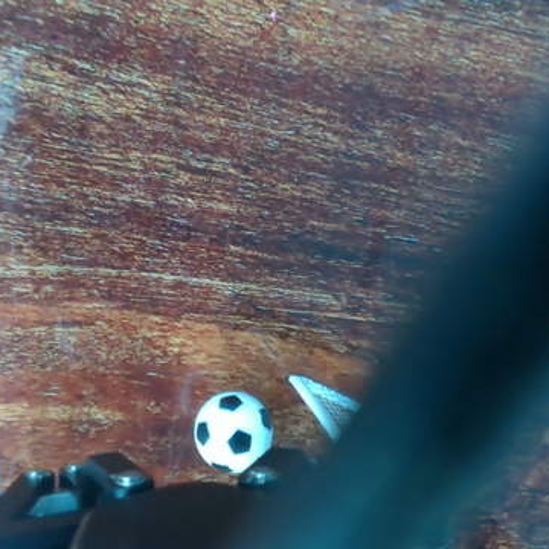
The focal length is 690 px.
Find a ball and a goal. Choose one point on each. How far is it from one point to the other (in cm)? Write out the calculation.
Ball: at (235, 430), depth: about 29.9 cm
Goal: at (328, 404), depth: about 34.3 cm
Difference across the image: about 4.8 cm
Depth difference = 34.3 - 29.9 = 4.4 cm
Straight-line distance = sqrt(difference across the image^2 + depth difference^2) = sqrt(4.8^2 + 4.4^2) = 6.5 cm
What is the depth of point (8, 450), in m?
0.312
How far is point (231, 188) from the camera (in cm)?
30.2
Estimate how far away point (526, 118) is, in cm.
32.3
